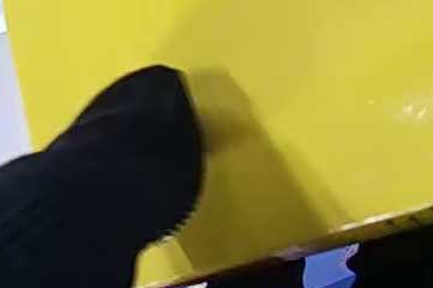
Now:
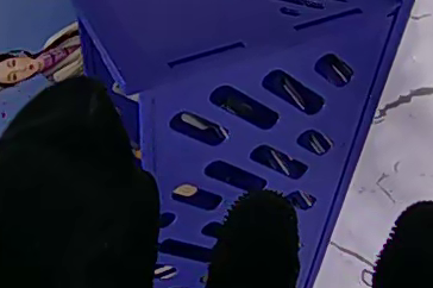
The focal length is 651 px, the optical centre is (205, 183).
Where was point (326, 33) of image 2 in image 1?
out of view
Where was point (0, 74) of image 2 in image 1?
hidden
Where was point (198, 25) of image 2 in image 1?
out of view
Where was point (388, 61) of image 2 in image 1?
out of view
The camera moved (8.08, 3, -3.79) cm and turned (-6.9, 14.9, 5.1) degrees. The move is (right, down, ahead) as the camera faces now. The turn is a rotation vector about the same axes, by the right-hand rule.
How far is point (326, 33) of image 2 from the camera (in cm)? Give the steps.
Match in image 1: out of view, so can't triangulate
Depth ≈ 25.6 cm
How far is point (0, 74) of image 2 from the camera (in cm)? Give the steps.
Match in image 1: hidden, so can't triangulate
Depth ≈ 33.1 cm
